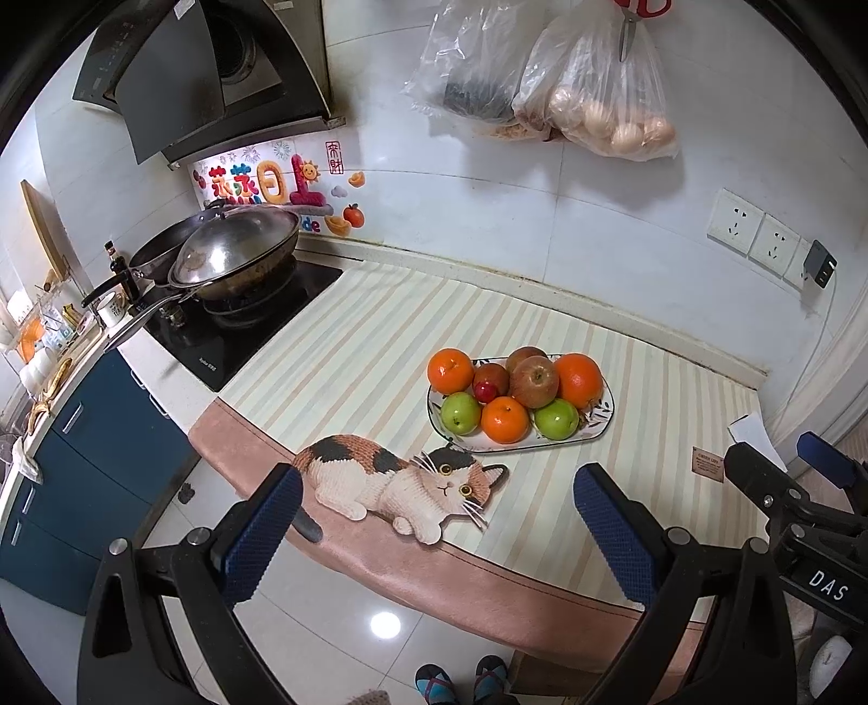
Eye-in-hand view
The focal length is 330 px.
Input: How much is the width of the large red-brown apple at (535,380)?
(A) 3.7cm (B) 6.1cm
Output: (B) 6.1cm
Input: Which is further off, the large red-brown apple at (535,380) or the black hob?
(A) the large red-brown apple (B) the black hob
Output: (B) the black hob
